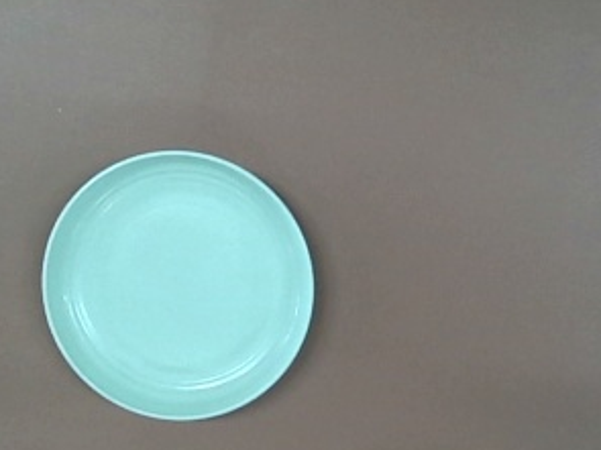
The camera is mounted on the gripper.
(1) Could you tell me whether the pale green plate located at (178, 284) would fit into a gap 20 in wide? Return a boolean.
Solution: True
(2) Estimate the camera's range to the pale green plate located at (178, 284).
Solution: Approximately 0.592 m
